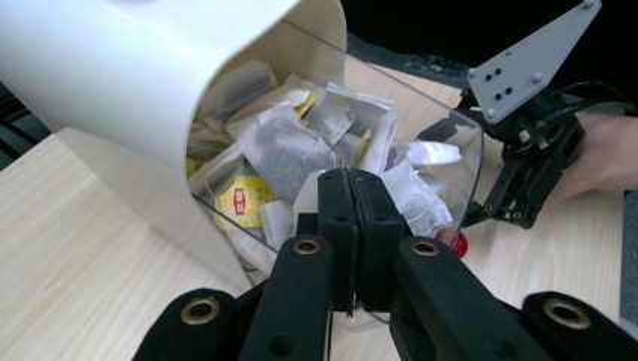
In camera coordinates, point (276, 151) has a depth of 17.2 cm.
The estimated depth of point (17, 140) from the camera is 129.2 cm.
Point (394, 223) sits 8.2 cm from the camera.
The distance between the camera and point (26, 149) comes out to 126.6 cm.
Point (482, 259) appears at a camera distance of 28.6 cm.
The camera is separated from point (83, 263) by 30.1 cm.
The camera is separated from point (199, 164) by 18.8 cm.
